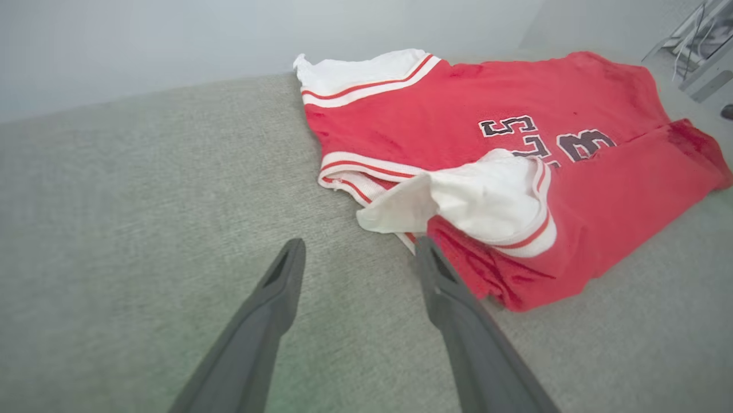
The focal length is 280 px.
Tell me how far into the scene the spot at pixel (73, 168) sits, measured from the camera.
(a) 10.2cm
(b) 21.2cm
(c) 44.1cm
(b) 21.2cm
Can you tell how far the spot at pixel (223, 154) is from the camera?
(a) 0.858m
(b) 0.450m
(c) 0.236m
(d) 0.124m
(c) 0.236m
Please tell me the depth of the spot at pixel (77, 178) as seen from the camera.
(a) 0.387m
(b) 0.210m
(b) 0.210m
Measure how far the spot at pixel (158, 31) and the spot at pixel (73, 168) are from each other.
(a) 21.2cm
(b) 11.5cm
(a) 21.2cm
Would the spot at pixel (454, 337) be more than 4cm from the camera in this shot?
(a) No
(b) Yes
(b) Yes
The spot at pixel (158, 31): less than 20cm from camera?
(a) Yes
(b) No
(b) No
